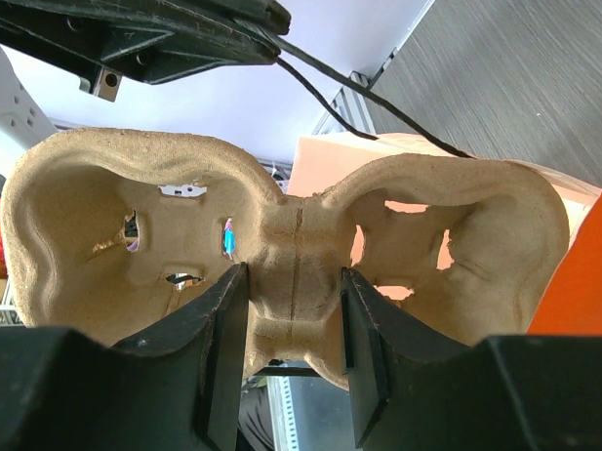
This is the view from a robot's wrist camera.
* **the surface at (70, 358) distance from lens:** 1.4 in
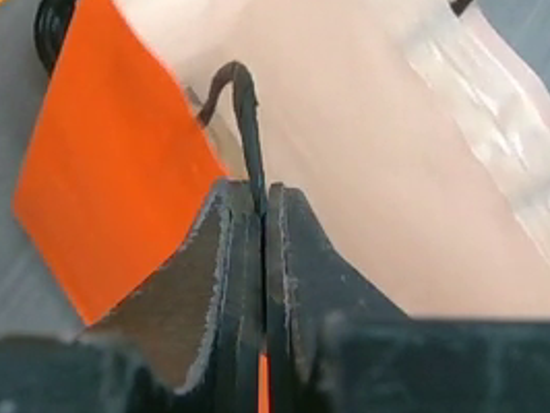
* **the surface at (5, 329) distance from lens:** 20.5 in
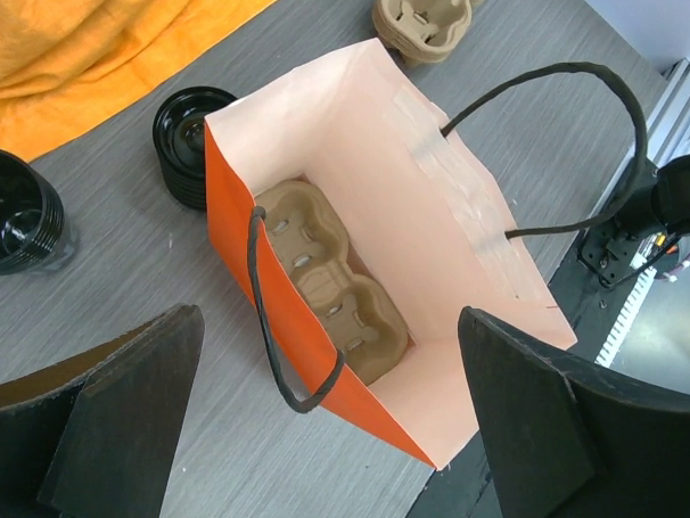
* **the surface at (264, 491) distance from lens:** 17.3 in
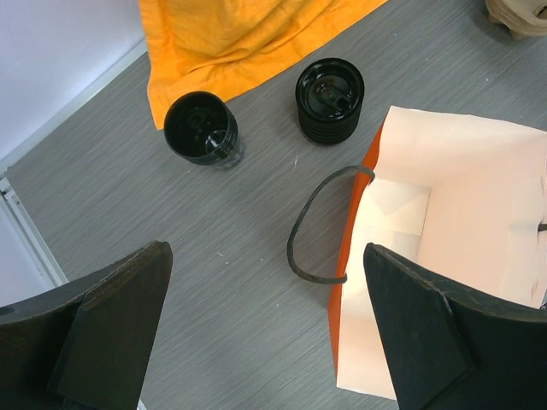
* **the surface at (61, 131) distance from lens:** 23.7 in
